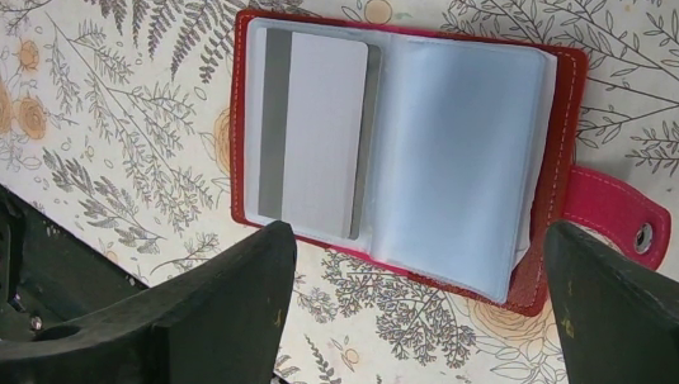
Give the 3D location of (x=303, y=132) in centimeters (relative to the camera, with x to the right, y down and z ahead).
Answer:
(-1.4, -2.6, 24.1)

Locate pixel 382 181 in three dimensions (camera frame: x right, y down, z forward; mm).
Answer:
(19, -4, 229)

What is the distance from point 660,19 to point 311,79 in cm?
13.6

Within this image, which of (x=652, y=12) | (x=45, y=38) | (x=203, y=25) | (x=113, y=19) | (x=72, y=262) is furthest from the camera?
(x=72, y=262)

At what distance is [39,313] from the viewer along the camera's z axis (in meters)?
0.417

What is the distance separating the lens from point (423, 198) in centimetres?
21.8

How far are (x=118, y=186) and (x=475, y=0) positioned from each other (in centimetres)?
23.9

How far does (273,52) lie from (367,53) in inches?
1.74

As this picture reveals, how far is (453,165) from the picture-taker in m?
0.206

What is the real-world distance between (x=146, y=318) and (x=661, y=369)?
0.245 ft

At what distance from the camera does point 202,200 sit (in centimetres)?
30.6

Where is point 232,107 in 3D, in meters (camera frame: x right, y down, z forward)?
(-0.049, -0.040, 0.268)

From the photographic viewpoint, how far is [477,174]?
0.657ft

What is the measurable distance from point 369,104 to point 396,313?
9.7cm

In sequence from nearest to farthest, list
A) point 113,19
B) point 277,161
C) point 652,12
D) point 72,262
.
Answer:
point 652,12 < point 277,161 < point 113,19 < point 72,262

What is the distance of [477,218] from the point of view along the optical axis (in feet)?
0.670

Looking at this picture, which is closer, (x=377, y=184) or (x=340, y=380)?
(x=377, y=184)

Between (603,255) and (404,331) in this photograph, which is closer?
(603,255)

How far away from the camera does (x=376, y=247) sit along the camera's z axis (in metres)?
0.239

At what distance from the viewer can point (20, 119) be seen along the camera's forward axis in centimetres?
38.1

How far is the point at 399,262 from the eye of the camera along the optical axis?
23.3 cm

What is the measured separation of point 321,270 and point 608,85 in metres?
0.156

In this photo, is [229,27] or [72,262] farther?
[72,262]
